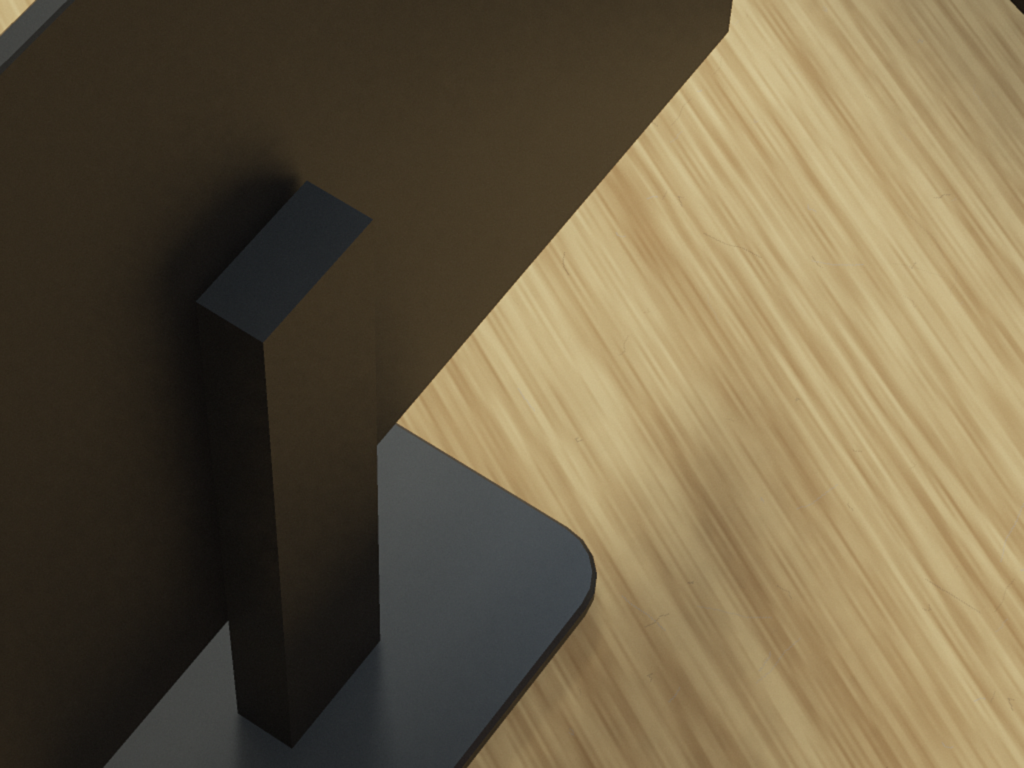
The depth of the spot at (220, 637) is 3.9 ft.
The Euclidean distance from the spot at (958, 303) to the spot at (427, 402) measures 0.7 ft.
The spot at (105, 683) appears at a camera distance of 3.4 ft.
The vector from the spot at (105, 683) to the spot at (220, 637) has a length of 0.5 ft.
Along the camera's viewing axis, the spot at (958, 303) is 4.2 ft out.
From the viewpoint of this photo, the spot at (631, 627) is 3.9 ft away.
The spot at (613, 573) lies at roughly 4.0 ft from the camera.
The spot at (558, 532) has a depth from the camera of 4.0 ft.
